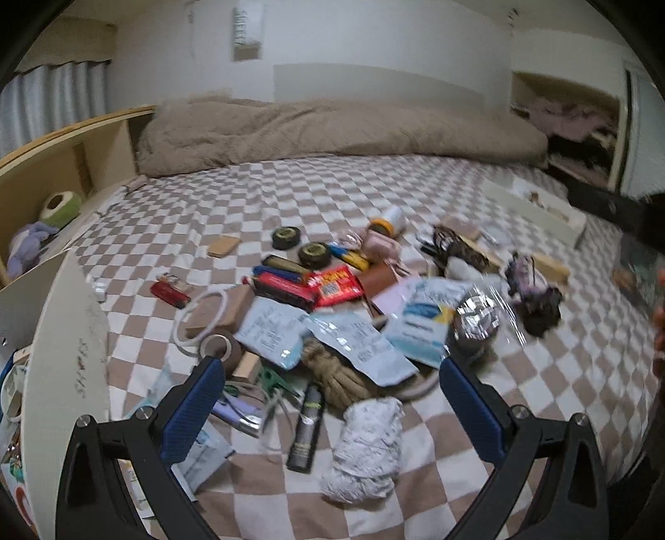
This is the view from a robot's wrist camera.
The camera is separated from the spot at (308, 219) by 46.8 centimetres.
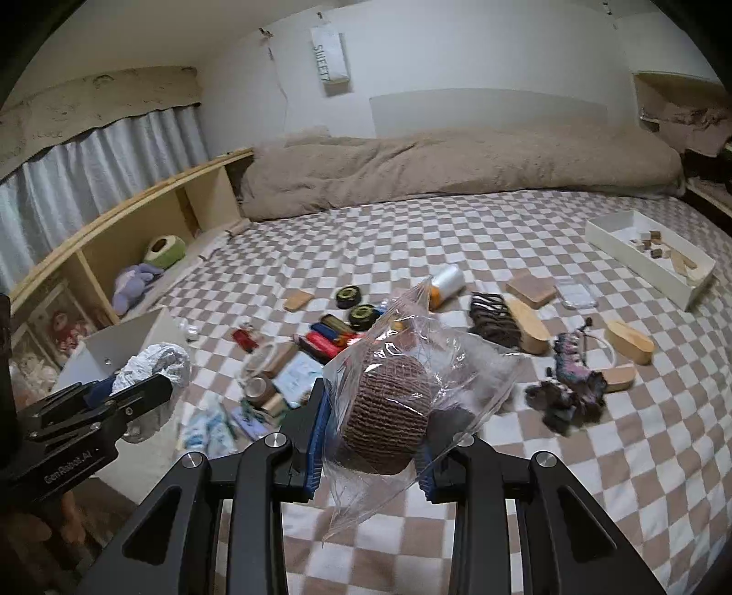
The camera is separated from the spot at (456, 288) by 44.6 centimetres.
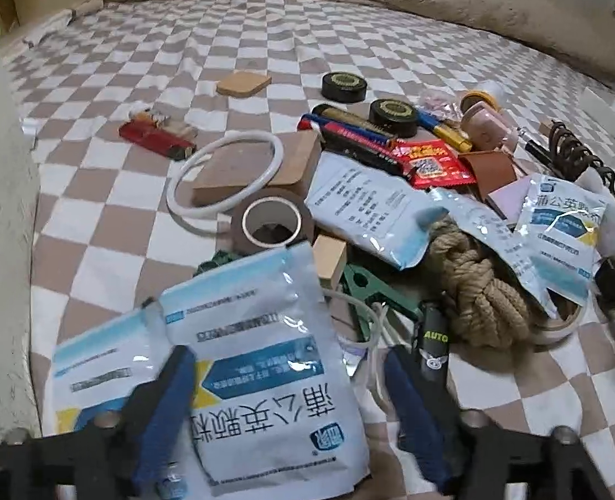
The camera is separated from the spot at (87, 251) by 16.9 centimetres.
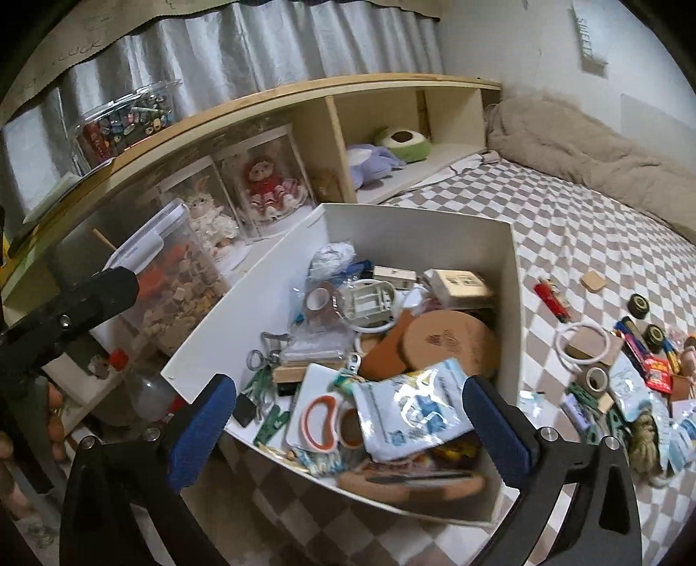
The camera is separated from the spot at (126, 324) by 35.1 centimetres.
